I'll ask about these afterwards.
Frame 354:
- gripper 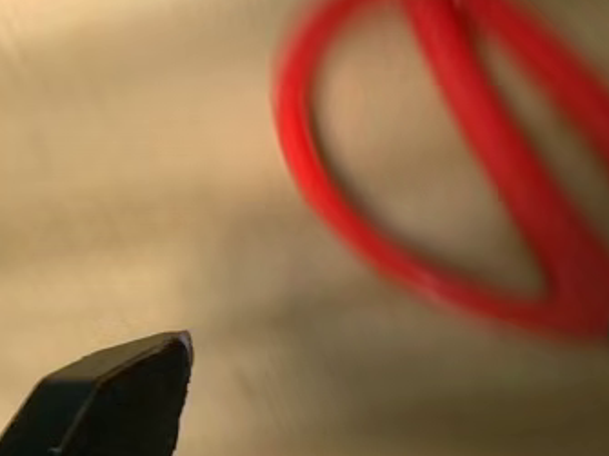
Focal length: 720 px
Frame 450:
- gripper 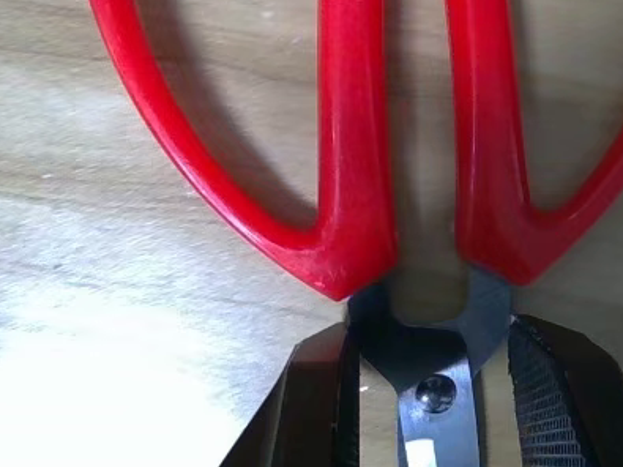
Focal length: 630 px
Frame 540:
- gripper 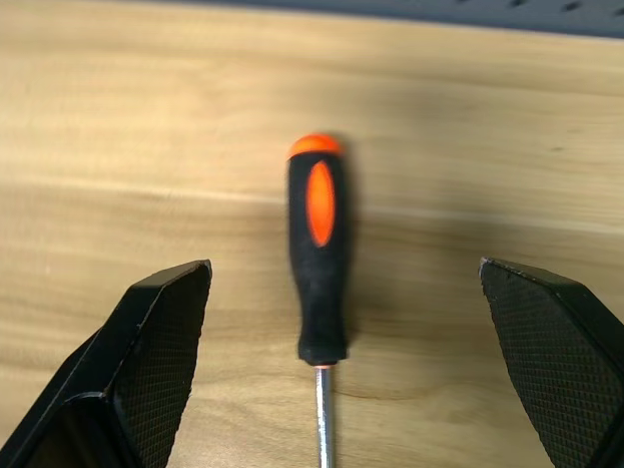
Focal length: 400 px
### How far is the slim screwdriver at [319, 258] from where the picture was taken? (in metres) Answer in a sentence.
It's about 0.156 meters away.

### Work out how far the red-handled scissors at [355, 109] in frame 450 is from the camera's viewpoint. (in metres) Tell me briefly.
About 0.095 meters.

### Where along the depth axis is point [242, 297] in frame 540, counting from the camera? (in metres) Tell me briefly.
0.165 meters.

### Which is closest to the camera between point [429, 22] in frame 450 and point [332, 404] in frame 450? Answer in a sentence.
It looks like point [332, 404] in frame 450 is nearer.

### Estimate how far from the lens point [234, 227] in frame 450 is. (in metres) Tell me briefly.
About 0.101 meters.

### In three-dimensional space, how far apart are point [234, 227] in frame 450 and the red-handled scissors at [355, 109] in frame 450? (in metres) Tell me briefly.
Somewhere around 0.026 meters.

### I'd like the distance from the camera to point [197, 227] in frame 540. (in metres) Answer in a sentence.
The camera is 0.175 meters from point [197, 227] in frame 540.

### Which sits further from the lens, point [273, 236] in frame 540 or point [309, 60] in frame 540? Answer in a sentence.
Point [309, 60] in frame 540, it's more distant.

